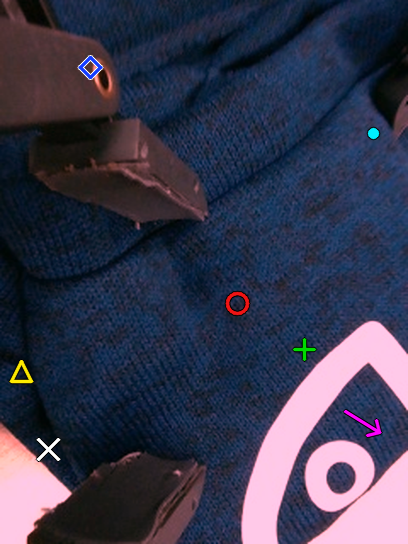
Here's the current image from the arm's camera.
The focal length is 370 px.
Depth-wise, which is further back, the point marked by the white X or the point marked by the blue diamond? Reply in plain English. I'd go with the point marked by the white X.
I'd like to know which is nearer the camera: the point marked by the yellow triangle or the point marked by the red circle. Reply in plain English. Should be the point marked by the yellow triangle.
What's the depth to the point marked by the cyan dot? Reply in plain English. About 14.3 centimetres from the camera.
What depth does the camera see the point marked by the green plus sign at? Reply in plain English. Maybe 13.0 centimetres.
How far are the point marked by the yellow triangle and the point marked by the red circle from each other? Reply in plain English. The distance is about 7.0 centimetres.
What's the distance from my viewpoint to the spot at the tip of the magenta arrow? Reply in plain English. 13.4 centimetres or so.
